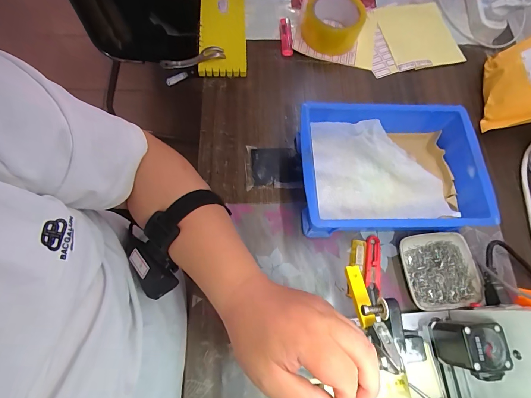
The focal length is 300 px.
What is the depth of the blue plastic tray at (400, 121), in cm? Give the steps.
Endpoints: (302, 172), (488, 172)
Actual span ≈ 26.4 cm
Span in the image = 488 - 302 = 186 px
Distance from the camera = focal length * actual span / span in the image = 300 * 26.4 / 186 = 42.6 cm
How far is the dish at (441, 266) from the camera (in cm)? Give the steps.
Endpoints: (403, 271), (479, 271)
Actual span ≈ 10.3 cm
Span in the image = 479 - 403 = 76 px
Distance from the camera = focal length * actual span / span in the image = 300 * 10.3 / 76 = 40.7 cm
